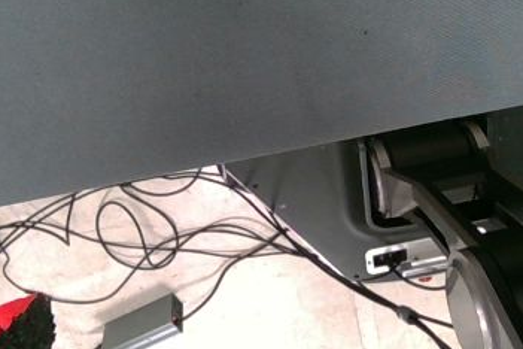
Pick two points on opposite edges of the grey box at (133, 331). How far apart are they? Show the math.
Physical span ≈ 22.5 cm
Edges: (102, 345), (181, 310)
Apparent span = sqrt((181 - 102)^2 + (345 - 310)^2) = 86 px
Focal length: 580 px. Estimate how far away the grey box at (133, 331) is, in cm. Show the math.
Depth = focal length * physical span / apparent span = 580 * 22.5 / 86 = 151.7 cm
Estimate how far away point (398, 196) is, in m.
0.846
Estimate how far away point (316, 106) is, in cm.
21.5
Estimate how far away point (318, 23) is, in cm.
19.8
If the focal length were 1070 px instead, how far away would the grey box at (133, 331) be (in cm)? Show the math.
Depth = focal length * physical span / apparent span = 1070 * 22.5 / 86 = 279.9 cm
